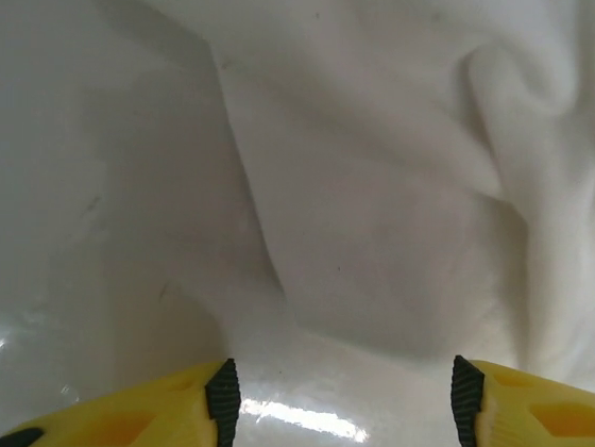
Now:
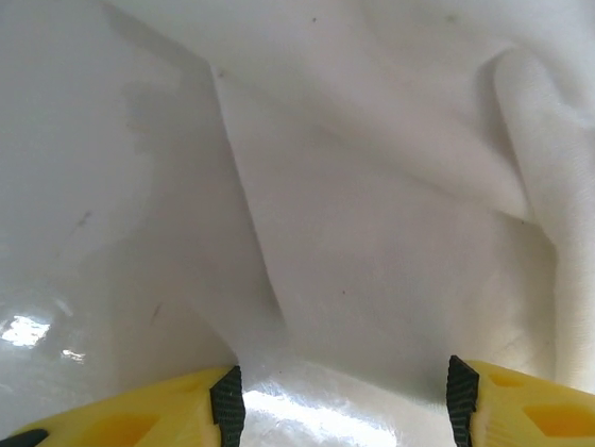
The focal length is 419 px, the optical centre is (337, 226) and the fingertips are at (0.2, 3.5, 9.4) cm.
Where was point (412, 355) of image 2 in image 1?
[403, 325]
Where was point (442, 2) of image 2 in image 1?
[429, 1]
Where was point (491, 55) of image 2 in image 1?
[468, 50]
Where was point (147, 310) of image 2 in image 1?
[148, 296]
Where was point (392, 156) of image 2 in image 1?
[383, 142]
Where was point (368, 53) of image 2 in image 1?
[362, 46]
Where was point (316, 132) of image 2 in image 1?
[315, 119]
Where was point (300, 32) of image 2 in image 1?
[303, 26]
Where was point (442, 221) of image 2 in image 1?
[428, 201]
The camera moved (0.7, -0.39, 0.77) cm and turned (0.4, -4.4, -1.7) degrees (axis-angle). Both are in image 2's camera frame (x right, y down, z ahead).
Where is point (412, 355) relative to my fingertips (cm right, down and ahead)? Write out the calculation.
In image 1: (403, 325)
Lens distortion: small
Corrected for the turn = (403, 325) rotated by (-0.4, 4.4, 1.7) degrees = (434, 332)
Disparity in y = 332 − 355 = -23 px
Pixels from centre = 332 − 226 = 106 px
Depth = (focal length × move down − pixels from centre × move ahead) ÷ disparity = (419 × (-0.39) − 106 × 0.77) ÷ (-23) = (-163.41 − 81.62) ÷ (-23) = -245.03 ÷ (-23) = 10.7 cm
Right of the camera = (x − centre x) × depth ÷ focal length = (412 − 337) × 10.7 ÷ 419 = 1.9 cm
Down from the camera = (y − centre y) × depth ÷ focal length = (355 − 226) × 10.7 ÷ 419 = 3.3 cm
Offset = (right, down, depth) − fingertips = (1.9, 3.3, 10.7) − (0.2, 3.5, 9.4) = (1.7, -0.2, 1.3) cm
Is that point where the fingertips would close? maybe
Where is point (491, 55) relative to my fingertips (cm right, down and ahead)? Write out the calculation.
In image 1: (468, 50)
Lens distortion: small
Corrected for the turn = (468, 50) rotated by (-0.4, 4.4, 1.7) degrees = (509, 53)
Disparity in x = 509 − 491 = 18 px
Pixels from centre = 509 − 337 = 172 px
Depth = (focal length × move right − pixels from centre × move ahead) ÷ disparity = (419 × 0.7 − 172 × 0.77) ÷ 18 = (293.3 − 132.44) ÷ 18 = 160.86 ÷ 18 = 8.9 cm
Right of the camera = (x − centre x) × depth ÷ focal length = (491 − 337) × 8.9 ÷ 419 = 3.3 cm
Down from the camera = (y − centre y) × depth ÷ focal length = (55 − 226) × 8.9 ÷ 419 = -3.6 cm
Offset = (right, down, depth) − fingertips = (3.3, -3.6, 8.9) − (0.2, 3.5, 9.4) = (3.1, -7.1, -0.5) cm
Is that point where the fingertips would close? no
